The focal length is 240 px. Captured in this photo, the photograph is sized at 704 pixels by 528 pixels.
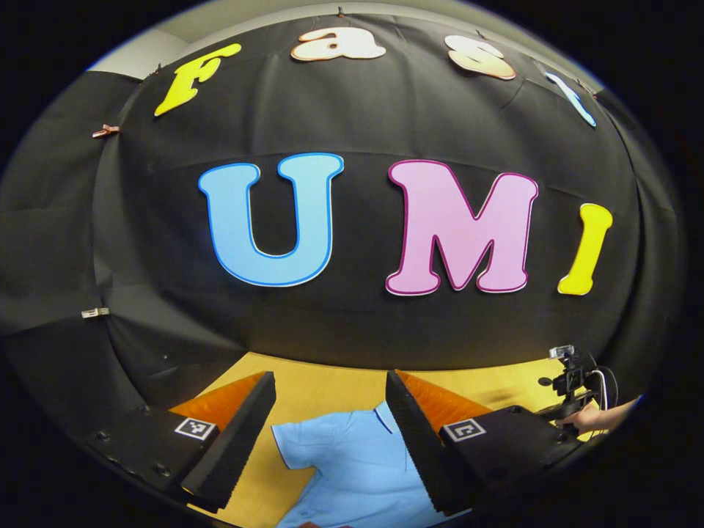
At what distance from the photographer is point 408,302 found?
0.50 m

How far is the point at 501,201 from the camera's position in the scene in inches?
15.91

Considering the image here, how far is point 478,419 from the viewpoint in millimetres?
66

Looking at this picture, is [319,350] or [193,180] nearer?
[193,180]

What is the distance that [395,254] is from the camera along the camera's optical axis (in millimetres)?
462

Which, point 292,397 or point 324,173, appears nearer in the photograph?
point 324,173

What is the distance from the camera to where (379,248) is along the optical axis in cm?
46.2

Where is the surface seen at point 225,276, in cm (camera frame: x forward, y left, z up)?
(52.1, 30.8, -3.2)

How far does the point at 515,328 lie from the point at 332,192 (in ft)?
1.96

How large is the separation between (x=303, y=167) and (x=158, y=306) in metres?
0.66

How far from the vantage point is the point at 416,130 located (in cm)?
38.9

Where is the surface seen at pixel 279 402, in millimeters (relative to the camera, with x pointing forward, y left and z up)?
(480, 177, -397)

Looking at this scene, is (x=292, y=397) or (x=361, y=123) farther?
(x=292, y=397)

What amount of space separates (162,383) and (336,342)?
0.65 m

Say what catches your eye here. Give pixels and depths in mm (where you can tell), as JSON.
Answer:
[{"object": "black cloth wall", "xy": [334, 323], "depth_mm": 544}, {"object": "shirt", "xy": [349, 469]}]

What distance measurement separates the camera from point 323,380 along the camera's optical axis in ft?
1.94

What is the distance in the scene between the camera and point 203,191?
0.44 metres

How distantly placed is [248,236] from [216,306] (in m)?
0.27
